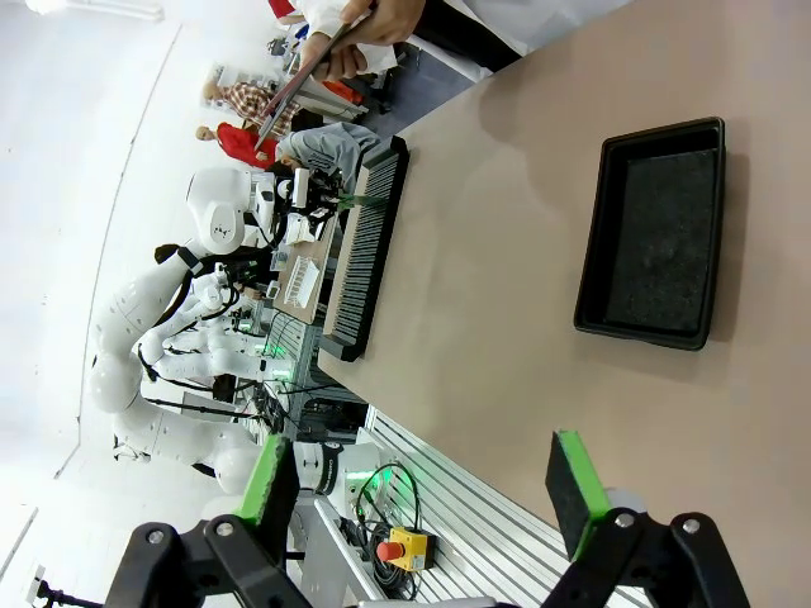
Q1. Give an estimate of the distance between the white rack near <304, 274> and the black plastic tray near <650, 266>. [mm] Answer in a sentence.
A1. The straight-line distance between the white rack near <304, 274> and the black plastic tray near <650, 266> is 1957 mm.

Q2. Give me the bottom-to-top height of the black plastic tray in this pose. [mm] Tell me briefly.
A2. The black plastic tray stands 28 mm high.

